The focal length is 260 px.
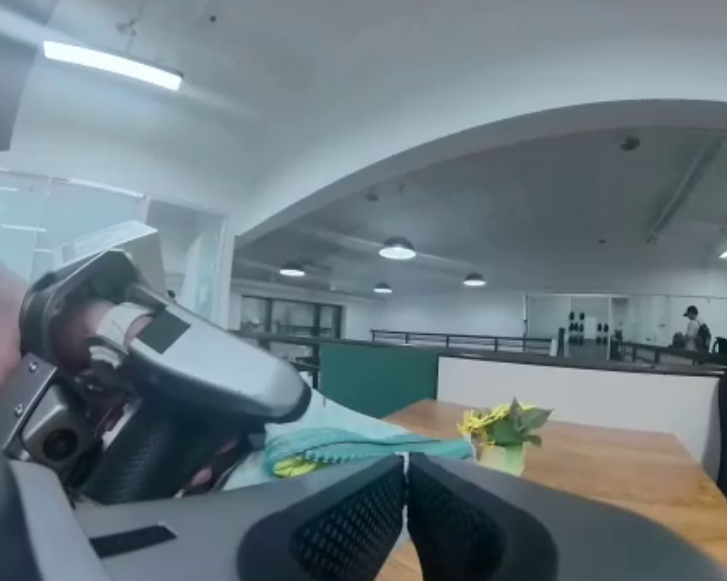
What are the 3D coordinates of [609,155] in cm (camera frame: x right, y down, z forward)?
(262.9, -164.3, 199.6)

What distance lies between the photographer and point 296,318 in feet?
17.441

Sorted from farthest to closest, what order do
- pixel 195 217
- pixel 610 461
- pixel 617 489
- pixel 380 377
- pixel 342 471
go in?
pixel 195 217, pixel 380 377, pixel 610 461, pixel 617 489, pixel 342 471

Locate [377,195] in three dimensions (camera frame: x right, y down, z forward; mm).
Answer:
(170, -1338, 3584)

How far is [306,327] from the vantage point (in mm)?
5278

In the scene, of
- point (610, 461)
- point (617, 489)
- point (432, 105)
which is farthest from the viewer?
point (432, 105)

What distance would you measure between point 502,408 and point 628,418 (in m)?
0.588

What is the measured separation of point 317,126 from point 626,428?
9.457ft

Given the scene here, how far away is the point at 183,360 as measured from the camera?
94 millimetres

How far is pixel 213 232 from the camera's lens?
315.2 centimetres

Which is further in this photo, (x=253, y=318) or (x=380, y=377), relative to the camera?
(x=253, y=318)

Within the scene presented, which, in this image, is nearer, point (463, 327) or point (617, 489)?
point (617, 489)

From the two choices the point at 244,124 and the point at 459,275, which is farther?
the point at 459,275

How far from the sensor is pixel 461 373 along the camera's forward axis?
3.241 feet

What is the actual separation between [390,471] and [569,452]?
747 millimetres

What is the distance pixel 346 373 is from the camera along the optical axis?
129.7cm

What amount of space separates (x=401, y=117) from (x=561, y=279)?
4.692 m

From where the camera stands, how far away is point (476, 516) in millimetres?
51

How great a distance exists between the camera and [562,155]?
2.267 m

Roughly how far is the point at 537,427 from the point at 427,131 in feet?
5.257

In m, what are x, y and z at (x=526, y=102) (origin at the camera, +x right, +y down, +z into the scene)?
(0.774, -0.994, 1.029)

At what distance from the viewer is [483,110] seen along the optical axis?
1.186 metres

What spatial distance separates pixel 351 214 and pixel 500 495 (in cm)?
425.1
